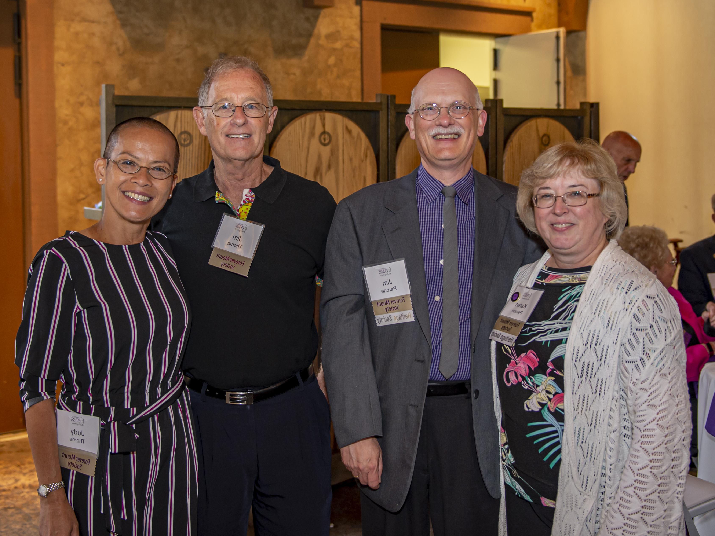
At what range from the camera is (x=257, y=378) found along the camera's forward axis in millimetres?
1884

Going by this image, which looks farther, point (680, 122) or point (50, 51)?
point (680, 122)

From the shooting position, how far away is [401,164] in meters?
3.34

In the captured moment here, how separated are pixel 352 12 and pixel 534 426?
187 inches

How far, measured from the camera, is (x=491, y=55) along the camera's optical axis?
6509mm

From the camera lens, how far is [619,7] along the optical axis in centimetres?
617

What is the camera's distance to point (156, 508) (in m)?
1.68

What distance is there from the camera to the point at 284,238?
200 cm

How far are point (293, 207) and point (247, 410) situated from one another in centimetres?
66

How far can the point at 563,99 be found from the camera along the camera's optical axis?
594 cm

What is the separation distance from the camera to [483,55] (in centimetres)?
653

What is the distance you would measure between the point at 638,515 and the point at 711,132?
15.1 ft

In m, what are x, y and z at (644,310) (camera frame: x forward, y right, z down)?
(1.50, 0.68, 0.10)

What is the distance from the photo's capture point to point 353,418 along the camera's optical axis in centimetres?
180

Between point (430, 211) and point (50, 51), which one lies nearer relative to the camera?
point (430, 211)

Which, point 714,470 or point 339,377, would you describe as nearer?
point 339,377

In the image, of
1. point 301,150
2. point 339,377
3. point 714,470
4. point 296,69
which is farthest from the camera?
point 296,69

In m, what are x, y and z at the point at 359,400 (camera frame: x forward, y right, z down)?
(1.81, 0.00, 0.38)

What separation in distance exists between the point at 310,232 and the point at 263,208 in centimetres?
17

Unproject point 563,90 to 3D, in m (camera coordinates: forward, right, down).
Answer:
(6.00, 1.96, -1.69)

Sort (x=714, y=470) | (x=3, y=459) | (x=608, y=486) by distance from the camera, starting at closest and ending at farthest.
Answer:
(x=608, y=486), (x=714, y=470), (x=3, y=459)

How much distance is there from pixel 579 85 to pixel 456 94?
5.48 meters

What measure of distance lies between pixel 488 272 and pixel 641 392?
0.55 meters
